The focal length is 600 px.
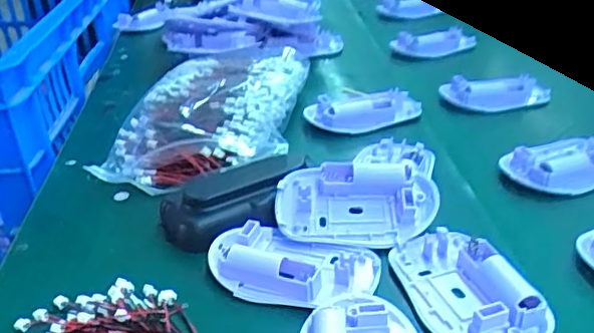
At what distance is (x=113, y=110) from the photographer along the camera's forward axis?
1.794ft

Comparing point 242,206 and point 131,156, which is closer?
point 242,206

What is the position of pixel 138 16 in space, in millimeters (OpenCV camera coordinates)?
(-190, -180, 717)

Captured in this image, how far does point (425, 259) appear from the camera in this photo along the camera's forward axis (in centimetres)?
33.5

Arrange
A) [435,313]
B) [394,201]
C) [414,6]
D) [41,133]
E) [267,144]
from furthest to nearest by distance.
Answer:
[414,6]
[41,133]
[267,144]
[394,201]
[435,313]

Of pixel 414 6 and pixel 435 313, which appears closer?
pixel 435 313

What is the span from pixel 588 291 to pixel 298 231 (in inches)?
6.38

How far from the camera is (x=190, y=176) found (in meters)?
0.414

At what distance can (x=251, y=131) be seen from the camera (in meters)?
0.429

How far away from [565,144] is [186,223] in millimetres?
278

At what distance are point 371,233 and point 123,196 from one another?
0.593 feet

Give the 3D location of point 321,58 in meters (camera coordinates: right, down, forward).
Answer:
(0.025, -0.110, 0.608)

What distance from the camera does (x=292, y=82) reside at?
0.495 m

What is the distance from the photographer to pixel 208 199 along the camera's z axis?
366mm

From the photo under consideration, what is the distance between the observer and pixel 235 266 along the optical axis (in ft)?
1.081

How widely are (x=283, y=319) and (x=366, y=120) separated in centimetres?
19.9

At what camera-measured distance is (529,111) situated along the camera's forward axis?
0.499 metres

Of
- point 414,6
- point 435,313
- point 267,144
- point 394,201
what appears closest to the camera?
point 435,313

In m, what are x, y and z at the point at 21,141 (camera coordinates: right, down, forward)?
(-0.229, -0.020, 0.497)

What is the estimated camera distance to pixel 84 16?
63.7 centimetres

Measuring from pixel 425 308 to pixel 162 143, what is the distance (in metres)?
0.220

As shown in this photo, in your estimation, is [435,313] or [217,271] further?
[217,271]

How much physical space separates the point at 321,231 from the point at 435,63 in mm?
325
